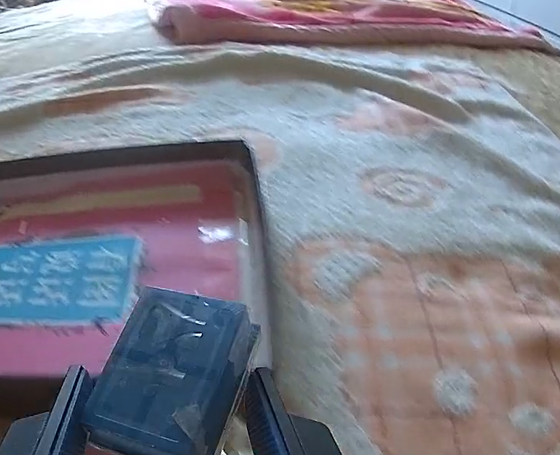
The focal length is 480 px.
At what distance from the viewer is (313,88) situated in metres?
0.56

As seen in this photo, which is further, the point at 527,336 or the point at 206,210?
the point at 206,210

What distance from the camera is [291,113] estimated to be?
1.676 feet

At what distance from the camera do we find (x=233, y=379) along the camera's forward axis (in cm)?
11.2

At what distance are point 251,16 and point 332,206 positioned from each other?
0.51 meters

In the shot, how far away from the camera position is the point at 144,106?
20.72 inches

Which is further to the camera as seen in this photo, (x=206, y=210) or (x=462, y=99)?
(x=462, y=99)

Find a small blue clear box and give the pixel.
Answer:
(173,375)

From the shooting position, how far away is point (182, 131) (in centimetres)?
47.7

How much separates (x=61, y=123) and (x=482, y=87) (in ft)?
1.76

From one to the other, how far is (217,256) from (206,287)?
30mm

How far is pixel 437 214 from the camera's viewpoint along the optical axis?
13.80 inches

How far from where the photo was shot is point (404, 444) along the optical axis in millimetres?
199

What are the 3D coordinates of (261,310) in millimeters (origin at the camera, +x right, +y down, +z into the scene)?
(-10, 46, 260)

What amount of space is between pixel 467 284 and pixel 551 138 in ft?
0.97

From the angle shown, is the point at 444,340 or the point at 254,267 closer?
the point at 444,340

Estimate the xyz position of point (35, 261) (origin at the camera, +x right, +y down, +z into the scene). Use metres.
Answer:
(-0.167, 0.022, 0.296)

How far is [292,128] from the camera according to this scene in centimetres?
47.8
